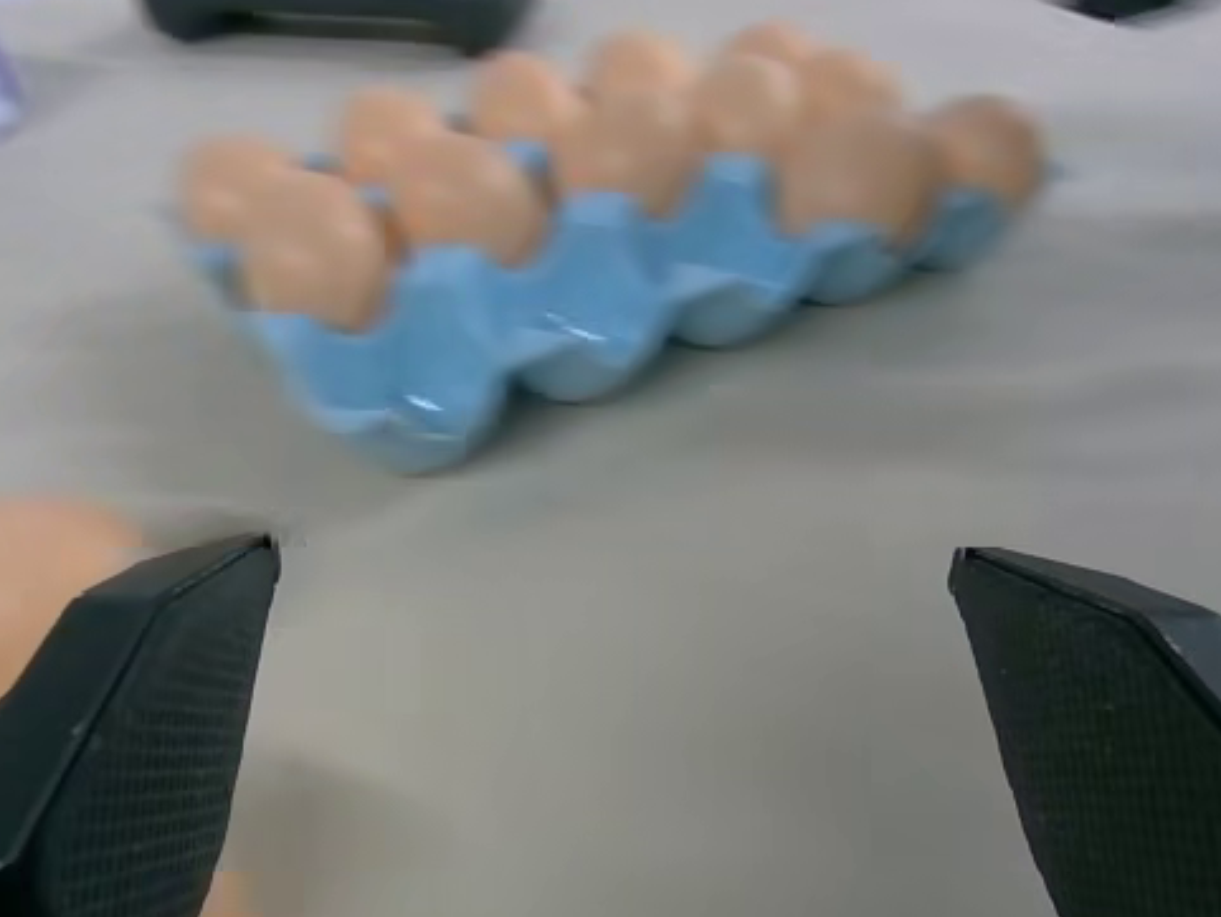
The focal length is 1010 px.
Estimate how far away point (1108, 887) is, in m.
0.075
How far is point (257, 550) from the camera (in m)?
0.096
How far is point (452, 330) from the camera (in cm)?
24.6
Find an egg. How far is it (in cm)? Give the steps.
Location: (865, 165)
Edge pixels: (778, 167), (937, 183)
Apparent size = √((937 − 778)² + (183 − 167)²) = 160 px
Real size ≈ 4.5 cm
Depth = focal length × real size / apparent size = 1010 × 4.5 / 160 = 28.4 cm
